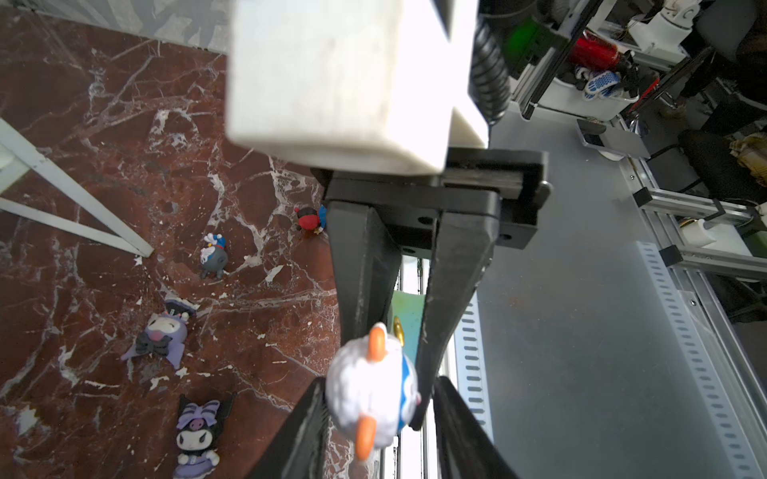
Input: So to get the grey toy @ (214, 258) to the white-headed toy @ (371, 386), are we moving it closer to the camera or farther from the camera? Answer in JSON.
Output: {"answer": "closer"}
Input: Can you confirm whether the white-headed toy @ (371, 386) is wider than 5 cm? Answer in JSON.
Output: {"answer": false}
Input: Is the white-headed toy @ (371, 386) positioned on the right or on the left of the grey toy @ (214, 258), as seen in the image? Answer in JSON.
Output: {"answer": "right"}
Input: Where is the white-headed toy @ (371, 386) vertically in the frame compared to the grey toy @ (214, 258), up or down? Answer in JSON.
Output: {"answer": "down"}
